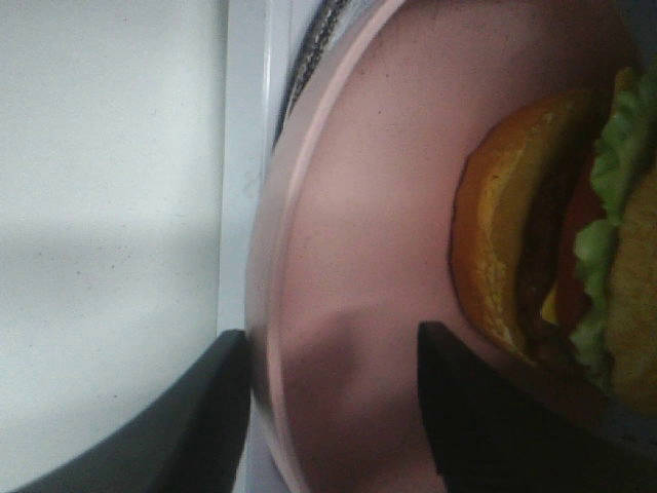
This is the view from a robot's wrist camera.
### Pick whichever of the pink plate @ (x=358, y=184) and the burger @ (x=555, y=236) is closer to the fingertips.
It would be the pink plate.

